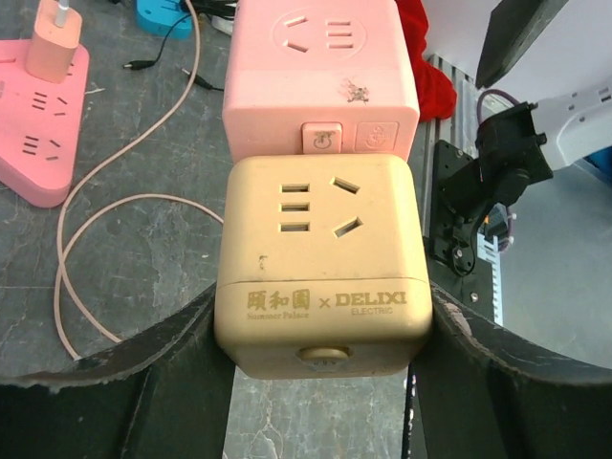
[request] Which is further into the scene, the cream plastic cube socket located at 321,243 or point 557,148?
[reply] point 557,148
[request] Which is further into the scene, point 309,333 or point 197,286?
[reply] point 197,286
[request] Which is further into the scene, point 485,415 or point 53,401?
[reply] point 485,415
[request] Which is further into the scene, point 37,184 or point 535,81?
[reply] point 535,81
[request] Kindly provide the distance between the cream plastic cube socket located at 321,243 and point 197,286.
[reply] about 26.6 cm
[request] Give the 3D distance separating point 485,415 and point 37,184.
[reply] about 32.8 cm
